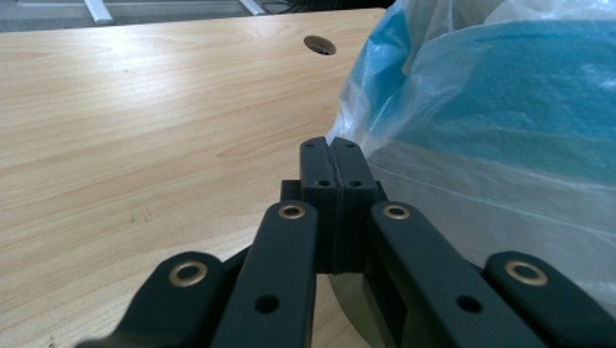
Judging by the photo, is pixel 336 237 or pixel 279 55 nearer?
pixel 336 237

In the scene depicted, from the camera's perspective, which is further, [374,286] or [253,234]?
[253,234]

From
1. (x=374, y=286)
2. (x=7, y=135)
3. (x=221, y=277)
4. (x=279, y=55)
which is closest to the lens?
(x=221, y=277)

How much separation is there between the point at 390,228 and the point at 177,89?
0.295 m

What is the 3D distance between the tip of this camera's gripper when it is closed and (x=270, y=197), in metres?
0.159

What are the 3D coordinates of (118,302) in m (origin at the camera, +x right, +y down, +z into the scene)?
(-0.112, 0.076, 0.185)

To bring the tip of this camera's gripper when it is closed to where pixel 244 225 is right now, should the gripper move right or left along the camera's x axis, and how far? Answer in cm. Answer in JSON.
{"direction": "left", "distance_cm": 5.3}

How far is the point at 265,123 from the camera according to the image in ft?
1.030

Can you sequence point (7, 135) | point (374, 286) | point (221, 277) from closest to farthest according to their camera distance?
1. point (221, 277)
2. point (374, 286)
3. point (7, 135)

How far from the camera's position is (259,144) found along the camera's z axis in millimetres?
295

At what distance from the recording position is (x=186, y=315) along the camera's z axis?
0.052 meters

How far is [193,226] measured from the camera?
0.227 meters

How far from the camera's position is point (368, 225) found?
8.0 centimetres

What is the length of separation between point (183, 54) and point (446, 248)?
1.176 feet

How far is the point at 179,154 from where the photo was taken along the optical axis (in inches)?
10.29

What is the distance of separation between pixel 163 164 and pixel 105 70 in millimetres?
128

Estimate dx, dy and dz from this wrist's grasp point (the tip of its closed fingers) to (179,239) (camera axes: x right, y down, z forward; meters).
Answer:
(-0.094, 0.050, 0.110)

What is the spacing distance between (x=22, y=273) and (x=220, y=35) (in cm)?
31.6

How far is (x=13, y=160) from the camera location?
0.219 metres

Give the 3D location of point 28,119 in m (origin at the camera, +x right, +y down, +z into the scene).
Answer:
(-0.216, -0.042, 0.241)

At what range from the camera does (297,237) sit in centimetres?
6.9

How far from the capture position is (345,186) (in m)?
0.088

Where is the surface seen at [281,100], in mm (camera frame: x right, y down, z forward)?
(-29, -80, 344)

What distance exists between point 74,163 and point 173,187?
2.85 inches

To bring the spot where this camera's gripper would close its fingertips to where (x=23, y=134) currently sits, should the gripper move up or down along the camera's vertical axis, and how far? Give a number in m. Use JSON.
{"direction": "up", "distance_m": 0.025}

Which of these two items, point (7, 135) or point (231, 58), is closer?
point (7, 135)

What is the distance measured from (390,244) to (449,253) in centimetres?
1.2
